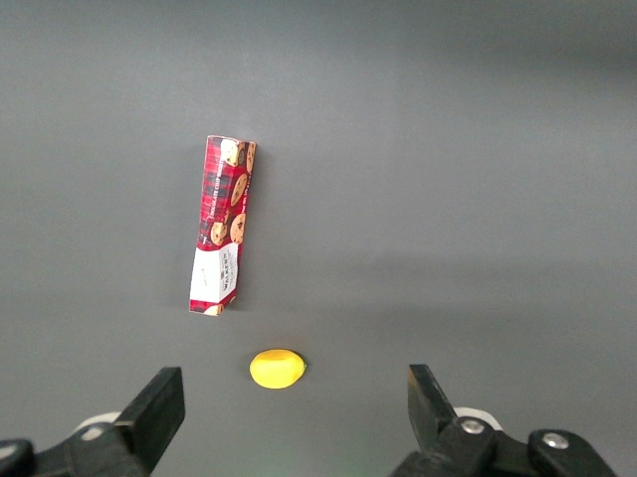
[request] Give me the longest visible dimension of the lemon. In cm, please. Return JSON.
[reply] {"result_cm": 8.2}
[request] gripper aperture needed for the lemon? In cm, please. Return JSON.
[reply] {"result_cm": 5.6}
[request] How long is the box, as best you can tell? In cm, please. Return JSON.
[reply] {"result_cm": 22.7}
